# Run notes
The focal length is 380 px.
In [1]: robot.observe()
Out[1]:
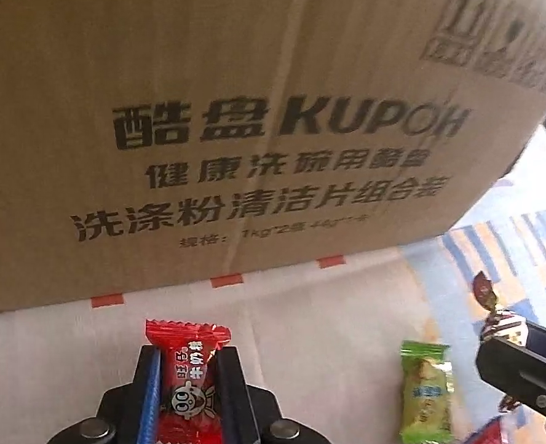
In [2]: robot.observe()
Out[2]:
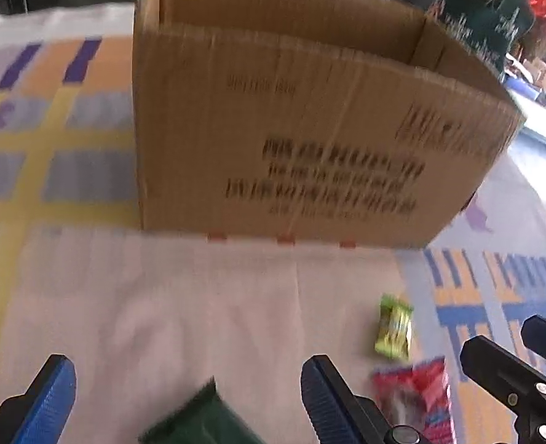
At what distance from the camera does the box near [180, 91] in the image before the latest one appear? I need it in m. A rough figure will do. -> About 0.07 metres.
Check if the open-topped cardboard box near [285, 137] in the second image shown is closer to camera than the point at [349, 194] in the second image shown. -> Yes.
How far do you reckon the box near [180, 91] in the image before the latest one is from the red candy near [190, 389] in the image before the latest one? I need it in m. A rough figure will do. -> About 0.08 metres.
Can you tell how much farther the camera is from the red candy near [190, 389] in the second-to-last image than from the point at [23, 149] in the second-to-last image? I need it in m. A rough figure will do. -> About 0.04 metres.
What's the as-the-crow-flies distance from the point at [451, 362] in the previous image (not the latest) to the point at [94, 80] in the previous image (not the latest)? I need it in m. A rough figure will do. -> About 0.18 metres.
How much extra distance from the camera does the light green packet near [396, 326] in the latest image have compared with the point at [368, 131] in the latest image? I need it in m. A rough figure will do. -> About 0.04 metres.
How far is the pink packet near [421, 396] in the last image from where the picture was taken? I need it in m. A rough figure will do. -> About 0.21 metres.
